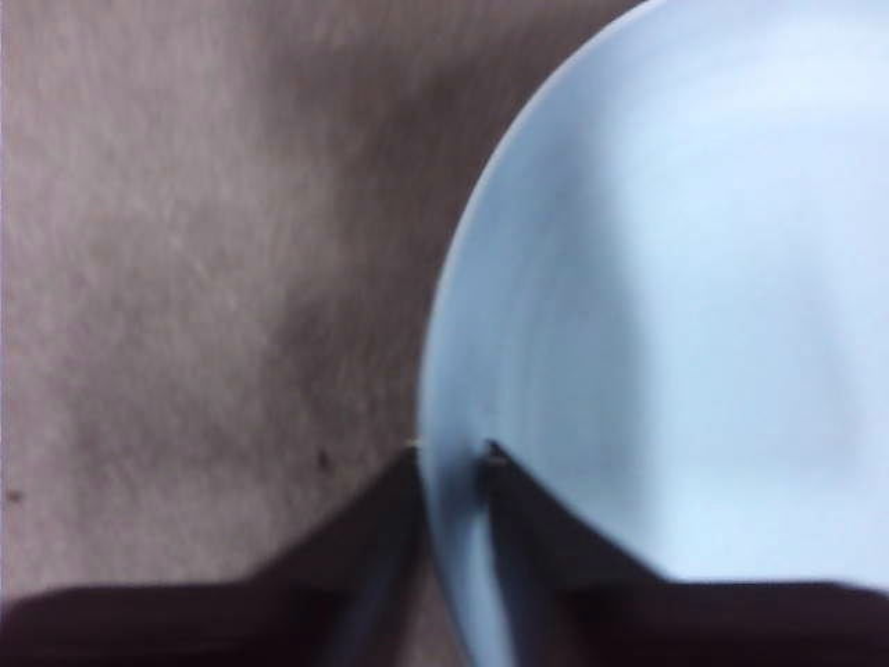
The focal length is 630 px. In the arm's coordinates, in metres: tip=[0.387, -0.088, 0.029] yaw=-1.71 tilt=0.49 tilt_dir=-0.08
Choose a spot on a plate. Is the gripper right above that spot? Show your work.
Plate: at (667, 307)
Going straight down, the gripper lands at: (454, 462)
Error right in the picture ~ 0.051 m
Error up in the picture ~ 0.034 m
Picture right, in the arm's axes = (cos(yaw), sin(yaw)) = (cos(-1.71), sin(-1.71)) = (-0.139, -0.990)
Picture up, in the arm's axes = (-sin(yaw), cos(yaw)) = (0.990, -0.139)
Move = error right * picture right + error up * picture up = 0.051 * (-0.139, -0.990) + 0.034 * (0.990, -0.139) = (0.027, -0.055) m
Goal = tip + move = (0.387, -0.088) + (0.027, -0.055) = (0.414, -0.143) m
Length of the move = sqrt(0.027**2 + (-0.055)**2) = 0.061 m
Lined up (within 0.02 m)? 0.061 >= 0.02, so no
